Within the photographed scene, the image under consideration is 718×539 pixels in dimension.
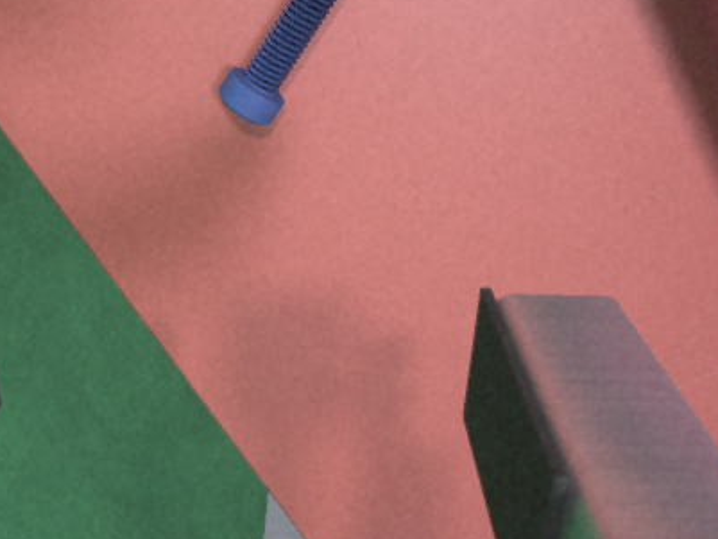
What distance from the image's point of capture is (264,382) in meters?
0.275

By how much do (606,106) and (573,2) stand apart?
0.113 feet

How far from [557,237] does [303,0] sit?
0.383ft

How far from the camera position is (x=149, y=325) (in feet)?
0.854

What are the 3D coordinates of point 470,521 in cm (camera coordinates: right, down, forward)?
(4.5, 10.4, 31.3)

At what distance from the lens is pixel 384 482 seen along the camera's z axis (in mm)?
301

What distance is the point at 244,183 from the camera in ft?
0.773

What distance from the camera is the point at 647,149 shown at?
0.236 m

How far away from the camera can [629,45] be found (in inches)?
8.66

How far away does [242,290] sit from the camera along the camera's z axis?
0.255 metres

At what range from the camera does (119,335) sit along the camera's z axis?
1.853 feet

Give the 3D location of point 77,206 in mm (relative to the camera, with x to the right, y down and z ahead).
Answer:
(-95, -21, 237)
